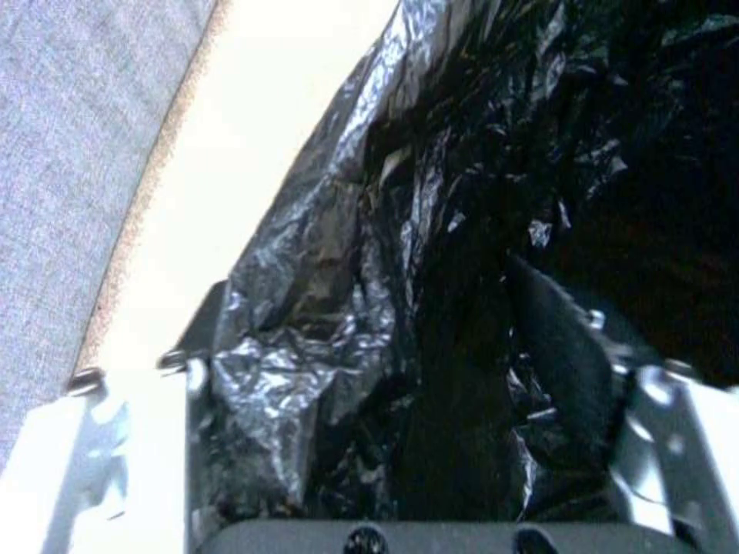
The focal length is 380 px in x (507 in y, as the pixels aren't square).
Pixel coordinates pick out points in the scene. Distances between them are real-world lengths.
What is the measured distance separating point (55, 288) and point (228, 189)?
16.0 cm

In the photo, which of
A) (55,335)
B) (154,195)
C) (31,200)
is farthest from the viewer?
(154,195)

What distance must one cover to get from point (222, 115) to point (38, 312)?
21.4 cm

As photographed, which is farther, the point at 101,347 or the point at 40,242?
the point at 101,347

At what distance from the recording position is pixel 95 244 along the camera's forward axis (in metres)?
0.352

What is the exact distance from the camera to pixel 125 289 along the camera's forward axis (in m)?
0.368

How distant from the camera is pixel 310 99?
394 millimetres

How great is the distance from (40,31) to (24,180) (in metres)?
0.085

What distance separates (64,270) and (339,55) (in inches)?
11.92

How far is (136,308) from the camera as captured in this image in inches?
14.33

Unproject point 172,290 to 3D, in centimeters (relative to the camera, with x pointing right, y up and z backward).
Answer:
(-19.0, -1.0, -36.5)

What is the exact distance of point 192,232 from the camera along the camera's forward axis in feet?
1.234

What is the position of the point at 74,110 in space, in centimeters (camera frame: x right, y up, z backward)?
(-24.4, 10.4, -31.0)

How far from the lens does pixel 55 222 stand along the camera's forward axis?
31.3 centimetres

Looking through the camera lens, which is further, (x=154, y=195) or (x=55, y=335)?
(x=154, y=195)

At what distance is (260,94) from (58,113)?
176 mm

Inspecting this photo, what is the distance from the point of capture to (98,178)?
13.44 inches

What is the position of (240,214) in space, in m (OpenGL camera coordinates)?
(-0.127, 0.047, -0.376)

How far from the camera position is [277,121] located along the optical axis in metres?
0.394

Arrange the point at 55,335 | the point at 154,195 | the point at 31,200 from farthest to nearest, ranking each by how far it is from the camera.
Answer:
the point at 154,195 > the point at 55,335 > the point at 31,200

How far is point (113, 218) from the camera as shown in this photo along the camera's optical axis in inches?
14.37

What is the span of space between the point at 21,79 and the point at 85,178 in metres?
0.071

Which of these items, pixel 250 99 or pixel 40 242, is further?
pixel 250 99
